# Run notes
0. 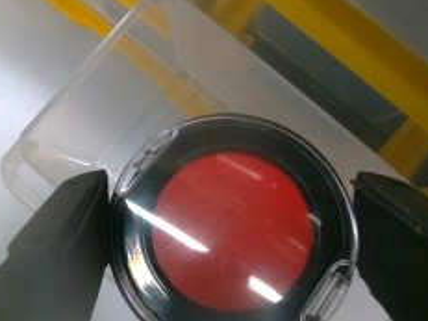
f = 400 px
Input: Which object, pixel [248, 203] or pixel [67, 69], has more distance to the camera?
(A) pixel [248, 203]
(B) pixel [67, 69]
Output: B
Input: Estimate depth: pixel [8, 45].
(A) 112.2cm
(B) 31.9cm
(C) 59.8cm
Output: B
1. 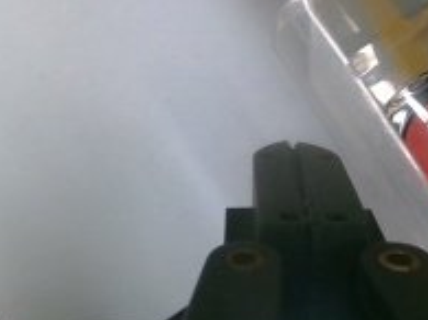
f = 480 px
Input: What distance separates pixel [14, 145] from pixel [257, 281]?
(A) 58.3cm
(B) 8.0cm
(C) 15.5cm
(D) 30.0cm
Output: D
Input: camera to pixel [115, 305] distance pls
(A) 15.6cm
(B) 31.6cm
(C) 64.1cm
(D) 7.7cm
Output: B
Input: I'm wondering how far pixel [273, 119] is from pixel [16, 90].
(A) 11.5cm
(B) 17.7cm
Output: B
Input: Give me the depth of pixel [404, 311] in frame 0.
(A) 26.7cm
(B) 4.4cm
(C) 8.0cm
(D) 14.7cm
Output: C
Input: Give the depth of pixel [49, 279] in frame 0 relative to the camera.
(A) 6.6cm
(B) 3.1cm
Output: A
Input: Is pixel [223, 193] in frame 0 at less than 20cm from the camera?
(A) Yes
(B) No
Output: A
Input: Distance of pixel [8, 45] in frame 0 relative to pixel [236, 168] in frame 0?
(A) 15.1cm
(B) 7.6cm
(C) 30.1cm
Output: C
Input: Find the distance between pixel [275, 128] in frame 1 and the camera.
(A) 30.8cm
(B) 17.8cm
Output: A
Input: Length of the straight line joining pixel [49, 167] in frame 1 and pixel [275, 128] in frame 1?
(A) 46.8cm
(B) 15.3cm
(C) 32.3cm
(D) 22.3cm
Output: B
